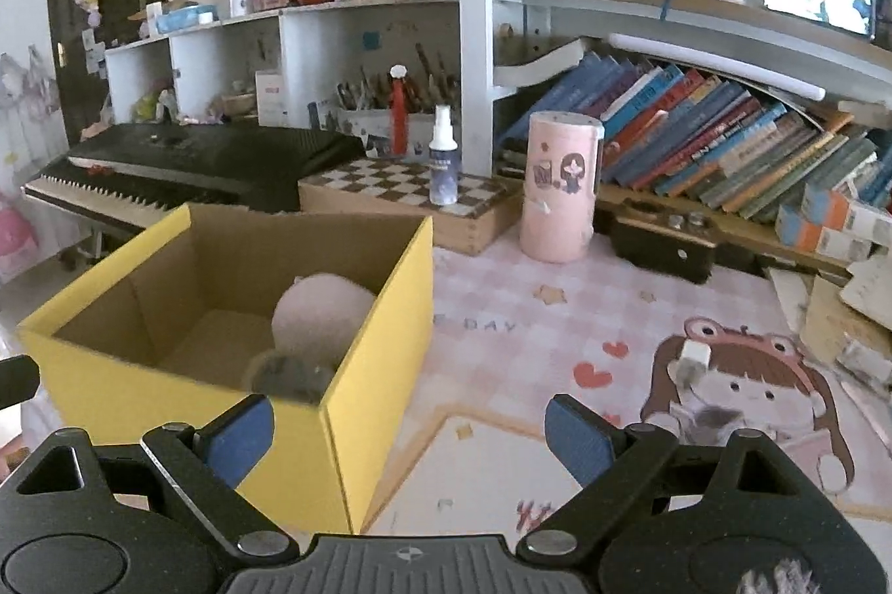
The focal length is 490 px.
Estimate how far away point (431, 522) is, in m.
0.278
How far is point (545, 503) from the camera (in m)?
0.284
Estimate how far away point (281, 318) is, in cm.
37.2
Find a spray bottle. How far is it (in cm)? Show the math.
Pixel: (444, 149)
Opposite edges: (444, 105), (444, 205)
Apparent size = 205 - 105 = 100 px
Physical size: about 12.0 cm
Distance from the camera = focal length * physical size / apparent size = 490 * 12.0 / 100 = 58.8 cm
